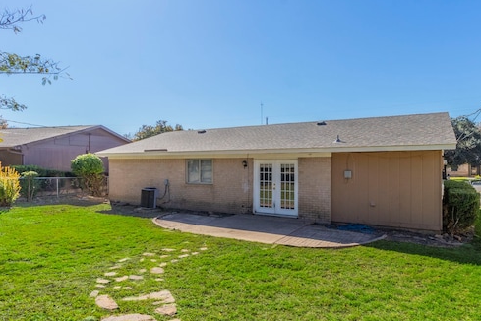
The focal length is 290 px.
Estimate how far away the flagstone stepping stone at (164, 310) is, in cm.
352.8
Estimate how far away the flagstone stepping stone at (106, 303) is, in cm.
367.8
